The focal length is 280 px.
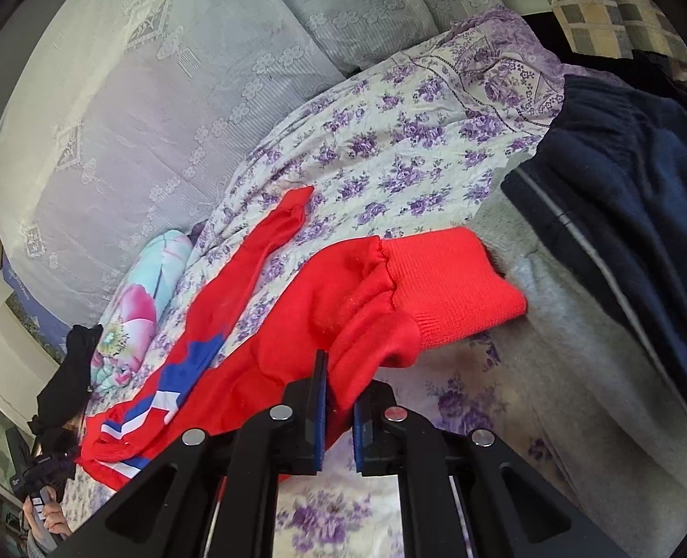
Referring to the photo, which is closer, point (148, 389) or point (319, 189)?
point (148, 389)

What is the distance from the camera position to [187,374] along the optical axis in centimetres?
31.4

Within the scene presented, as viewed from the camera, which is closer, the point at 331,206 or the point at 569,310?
the point at 569,310

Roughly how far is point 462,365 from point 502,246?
0.079 m

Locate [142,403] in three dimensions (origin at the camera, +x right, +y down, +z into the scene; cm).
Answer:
(-30.4, 18.6, 31.9)

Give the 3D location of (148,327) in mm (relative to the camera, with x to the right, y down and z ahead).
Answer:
(-422, 103, 504)

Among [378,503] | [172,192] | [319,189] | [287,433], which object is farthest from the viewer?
[172,192]

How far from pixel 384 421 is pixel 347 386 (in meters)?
0.019

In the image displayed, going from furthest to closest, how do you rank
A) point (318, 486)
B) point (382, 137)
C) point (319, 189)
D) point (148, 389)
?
point (319, 189) > point (382, 137) > point (148, 389) > point (318, 486)

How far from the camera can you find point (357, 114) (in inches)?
17.29

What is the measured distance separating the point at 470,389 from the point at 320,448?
117 mm

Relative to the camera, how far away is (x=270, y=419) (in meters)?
0.071

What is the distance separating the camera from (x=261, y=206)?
0.552 meters

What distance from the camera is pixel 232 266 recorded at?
18.40 inches

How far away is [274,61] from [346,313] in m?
0.574

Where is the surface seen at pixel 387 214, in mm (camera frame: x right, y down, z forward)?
(52, -77, 332)

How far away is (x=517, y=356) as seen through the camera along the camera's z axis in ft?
0.401

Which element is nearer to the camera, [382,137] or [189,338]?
[189,338]

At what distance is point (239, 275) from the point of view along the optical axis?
0.432 metres

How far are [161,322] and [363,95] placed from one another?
2.129 feet

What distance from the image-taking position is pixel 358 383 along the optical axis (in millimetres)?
87

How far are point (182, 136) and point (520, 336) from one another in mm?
740

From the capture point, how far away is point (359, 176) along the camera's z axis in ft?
1.438
